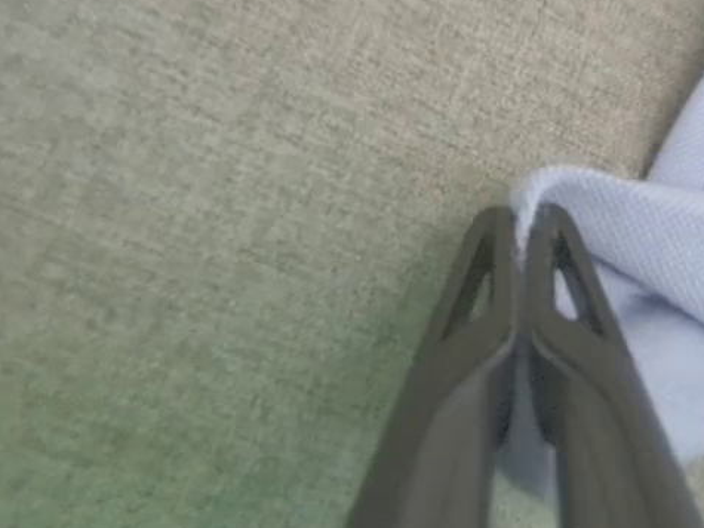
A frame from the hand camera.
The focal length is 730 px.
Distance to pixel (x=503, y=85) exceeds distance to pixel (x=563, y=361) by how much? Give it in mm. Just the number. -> 40
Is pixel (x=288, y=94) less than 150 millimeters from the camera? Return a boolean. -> True
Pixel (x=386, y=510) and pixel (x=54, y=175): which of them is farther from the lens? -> pixel (x=54, y=175)
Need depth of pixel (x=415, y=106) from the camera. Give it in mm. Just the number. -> 112
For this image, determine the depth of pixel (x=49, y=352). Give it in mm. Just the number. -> 101
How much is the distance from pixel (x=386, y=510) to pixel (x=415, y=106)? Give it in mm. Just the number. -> 66
